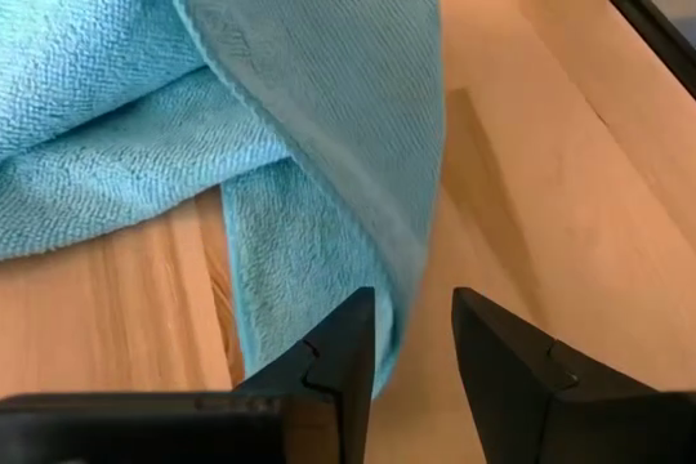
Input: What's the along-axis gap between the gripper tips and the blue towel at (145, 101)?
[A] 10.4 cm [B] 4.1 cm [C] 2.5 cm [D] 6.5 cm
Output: [D] 6.5 cm
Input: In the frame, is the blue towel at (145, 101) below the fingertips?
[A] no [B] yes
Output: [A] no
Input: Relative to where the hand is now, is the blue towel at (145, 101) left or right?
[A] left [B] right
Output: [A] left
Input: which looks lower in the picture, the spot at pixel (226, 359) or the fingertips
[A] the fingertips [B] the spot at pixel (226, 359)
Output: [B] the spot at pixel (226, 359)
